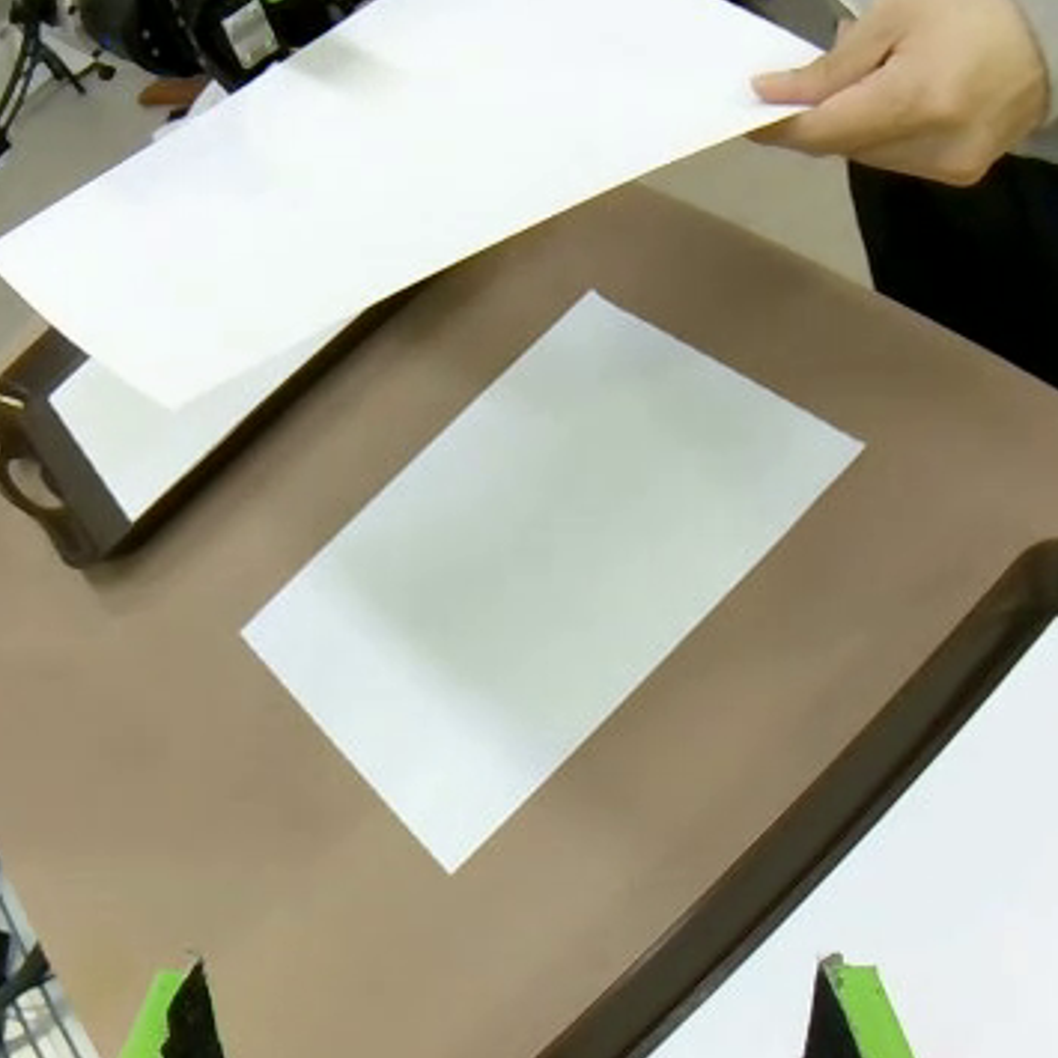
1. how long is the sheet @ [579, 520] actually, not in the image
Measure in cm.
29.5 cm end to end.
